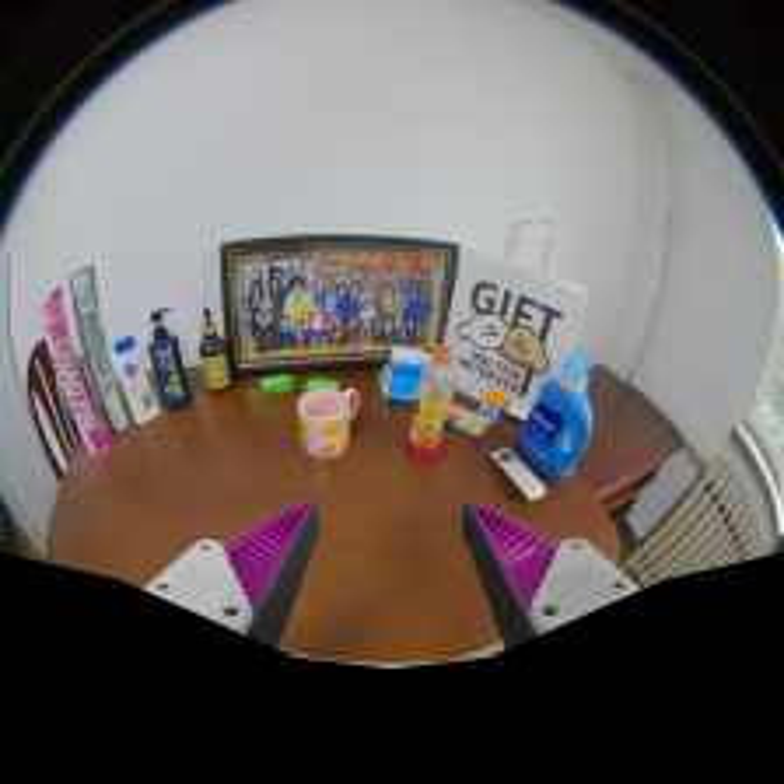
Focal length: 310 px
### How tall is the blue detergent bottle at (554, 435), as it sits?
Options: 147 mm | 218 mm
218 mm

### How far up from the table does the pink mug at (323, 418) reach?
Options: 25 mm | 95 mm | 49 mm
95 mm

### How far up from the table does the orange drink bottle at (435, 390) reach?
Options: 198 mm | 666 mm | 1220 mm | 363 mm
198 mm

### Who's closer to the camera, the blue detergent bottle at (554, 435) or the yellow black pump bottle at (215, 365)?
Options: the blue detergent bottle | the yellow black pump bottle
the blue detergent bottle

